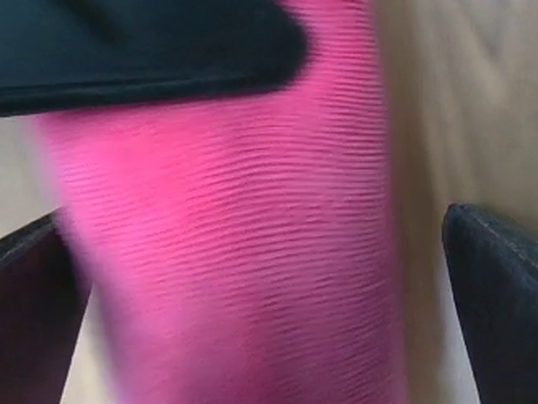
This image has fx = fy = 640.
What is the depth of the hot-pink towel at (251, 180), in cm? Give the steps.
Actual size ≈ 6.2 cm
Edge pixels: (60, 197), (385, 169)
Apparent size = √((385 - 60)² + (197 - 169)²) = 326 px
Distance = focal length × actual size / apparent size = 640 × 6.2 / 326 = 12.2 cm
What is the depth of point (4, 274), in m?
0.103
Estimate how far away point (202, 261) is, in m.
0.115
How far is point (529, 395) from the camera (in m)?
0.100
